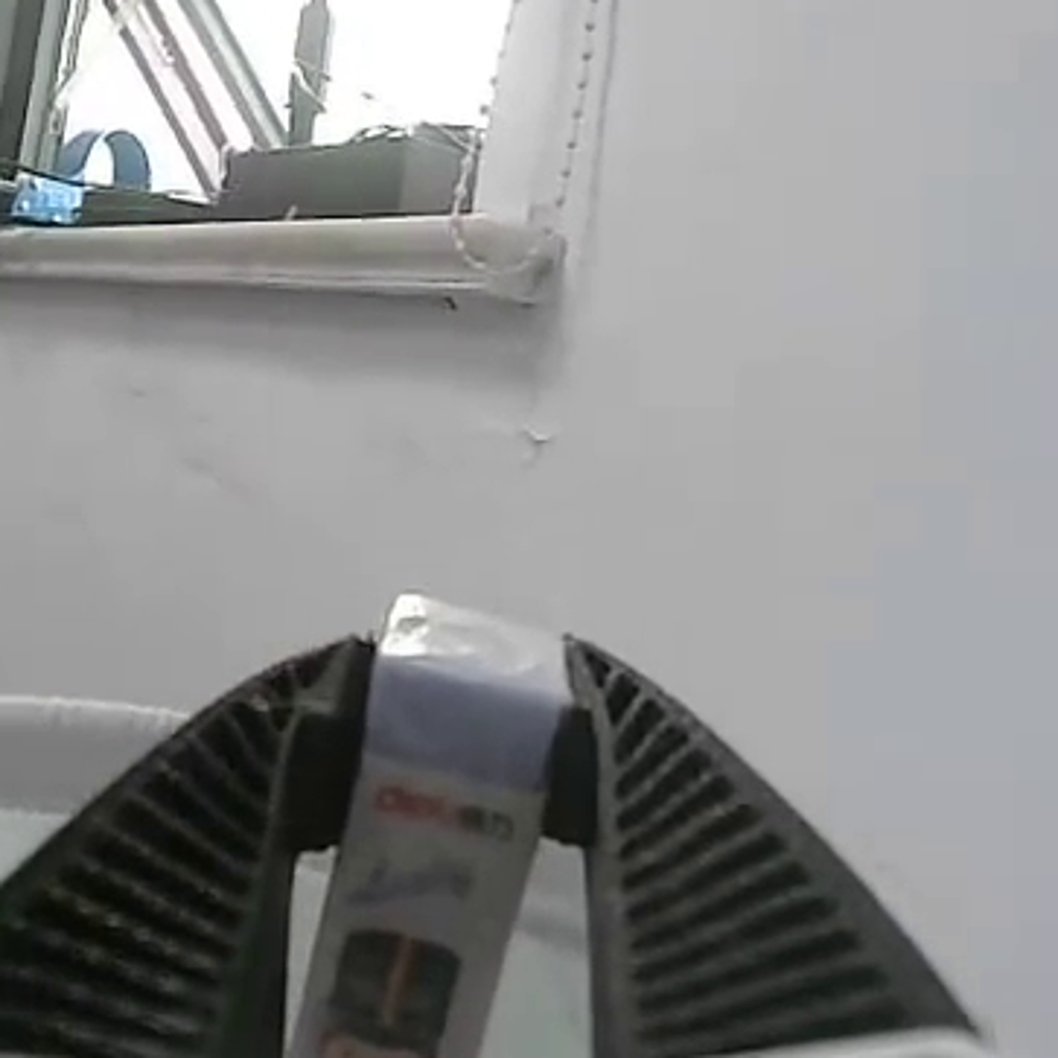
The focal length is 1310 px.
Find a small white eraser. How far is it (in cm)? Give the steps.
Pixel: (435, 878)
Opposite edges: (339, 848), (525, 888)
Size in the image = sqrt((525 - 339)^2 + (888 - 848)^2) = 190 px
Physical size: about 1.7 cm
Distance from the camera = focal length * physical size / size in the image = 1310 * 1.7 / 190 = 11.7 cm
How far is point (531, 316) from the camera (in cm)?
54.5
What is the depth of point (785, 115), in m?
0.46
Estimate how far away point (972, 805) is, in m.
0.39
